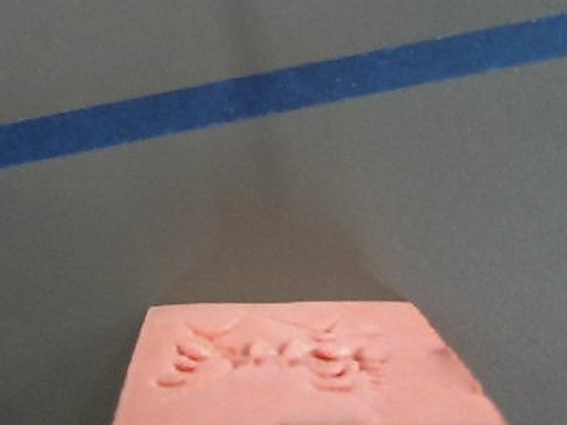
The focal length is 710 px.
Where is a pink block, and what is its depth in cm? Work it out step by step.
Location: (303, 389)
Edges: (123, 391), (482, 391)
Span in pixels = 482 - 123 = 359 px
True span ≈ 6.0 cm
Depth = focal length · true span / span in pixels = 710 · 6.0 / 359 = 11.9 cm
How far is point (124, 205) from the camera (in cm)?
16.2
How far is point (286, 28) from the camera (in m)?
0.16
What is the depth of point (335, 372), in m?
0.13
